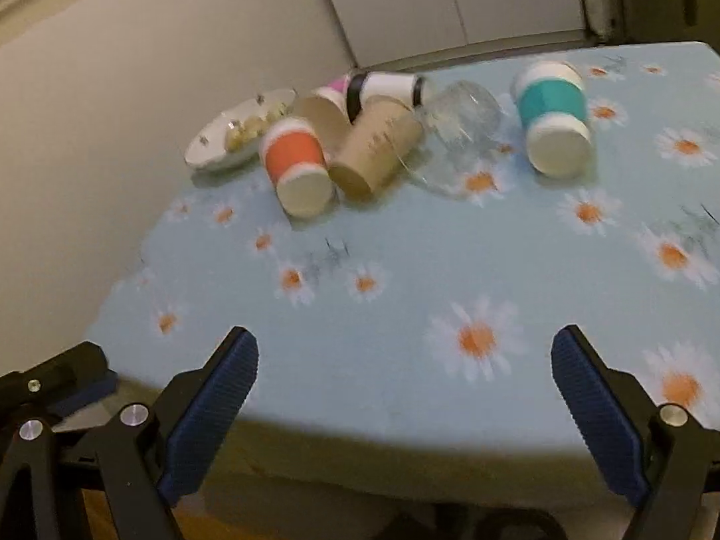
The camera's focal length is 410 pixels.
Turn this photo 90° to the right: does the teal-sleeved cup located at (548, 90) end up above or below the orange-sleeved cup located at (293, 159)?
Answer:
Below
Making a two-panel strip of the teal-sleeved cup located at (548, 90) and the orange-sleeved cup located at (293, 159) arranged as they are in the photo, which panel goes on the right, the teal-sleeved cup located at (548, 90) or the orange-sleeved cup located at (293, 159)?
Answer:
The teal-sleeved cup
